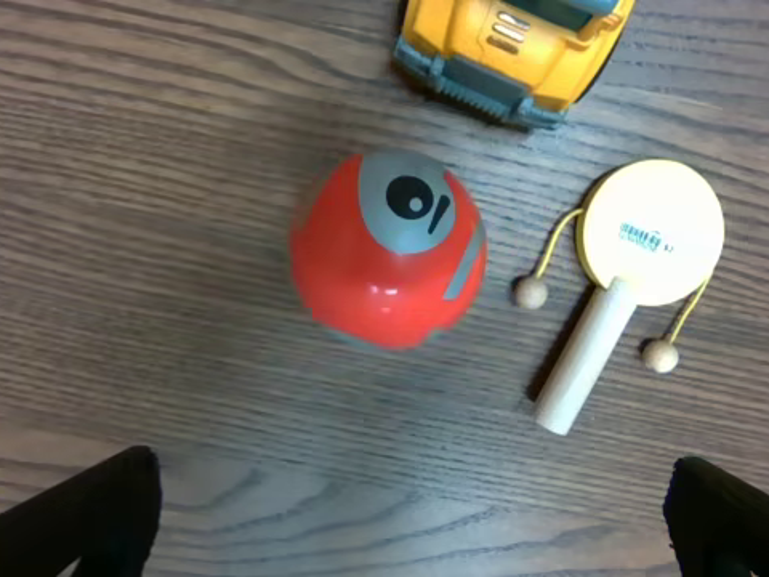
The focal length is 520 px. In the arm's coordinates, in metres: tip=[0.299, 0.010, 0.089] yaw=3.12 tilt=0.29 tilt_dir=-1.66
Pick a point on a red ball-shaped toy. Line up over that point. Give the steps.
Red ball-shaped toy: pixel (388, 234)
Where the gripper would land: (410, 337)
Gap right in the image ≈ -0.007 m
Gap up in the image ≈ 0.041 m
Image right, in the arm's axes = (cos(yaw), sin(yaw)) = (cos(3.12), sin(3.12)) = (-1.000, 0.022)
Image up, in the arm's axes = (-sin(yaw), cos(yaw)) = (-0.022, -1.000)
Move = gap right × image right + gap up × image up = -0.007 × (-1.000, 0.022) + 0.041 × (-0.022, -1.000) = (0.006, -0.041) m
Target = tip + move = (0.299, 0.010) + (0.006, -0.041) = (0.305, -0.031) m
Length of the move = √(0.006² + (-0.041)²) = 0.041 m
Lined up already (within 0.02 m)? 0.041 ≥ 0.02, so no
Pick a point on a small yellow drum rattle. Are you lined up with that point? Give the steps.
Small yellow drum rattle: pixel (651, 221)
Where the gripper would land: (410, 337)
Gap right in the image ≈ 0.082 m
Gap up in the image ≈ 0.044 m
Image right, in the arm's axes = (cos(yaw), sin(yaw)) = (cos(3.12), sin(3.12)) = (-1.000, 0.022)
Image up, in the arm's axes = (-sin(yaw), cos(yaw)) = (-0.022, -1.000)
Move = gap right × image right + gap up × image up = 0.082 × (-1.000, 0.022) + 0.044 × (-0.022, -1.000) = (-0.083, -0.042) m
Target = tip + move = (0.299, 0.010) + (-0.083, -0.042) = (0.216, -0.032) m
Length of the move = √((-0.083)² + (-0.042)²) = 0.093 m
Lined up (within 0.02 m)? 0.093 ≥ 0.02, so no
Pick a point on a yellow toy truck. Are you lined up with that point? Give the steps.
Yellow toy truck: pixel (513, 55)
Where the gripper would land: (410, 337)
Gap right in the image ≈ 0.026 m
Gap up in the image ≈ 0.088 m
Image right, in the arm's axes = (cos(yaw), sin(yaw)) = (cos(3.12), sin(3.12)) = (-1.000, 0.022)
Image up, in the arm's axes = (-sin(yaw), cos(yaw)) = (-0.022, -1.000)
Move = gap right × image right + gap up × image up = 0.026 × (-1.000, 0.022) + 0.088 × (-0.022, -1.000) = (-0.028, -0.087) m
Target = tip + move = (0.299, 0.010) + (-0.028, -0.087) = (0.271, -0.077) m
Length of the move = √((-0.028)² + (-0.087)²) = 0.091 m
Lined up (within 0.02 m)? 0.091 ≥ 0.02, so no
